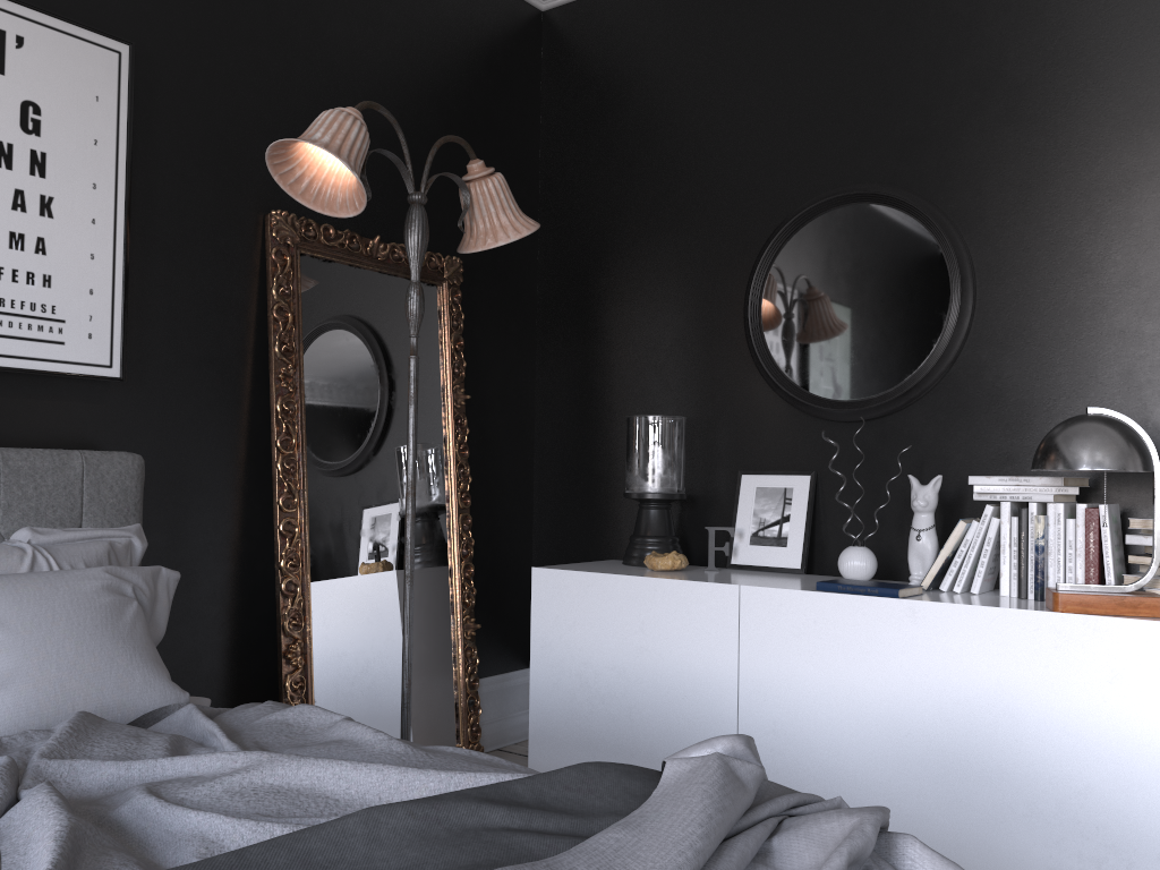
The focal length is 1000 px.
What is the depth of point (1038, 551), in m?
3.259
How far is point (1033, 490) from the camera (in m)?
3.289
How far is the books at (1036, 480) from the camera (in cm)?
332.4
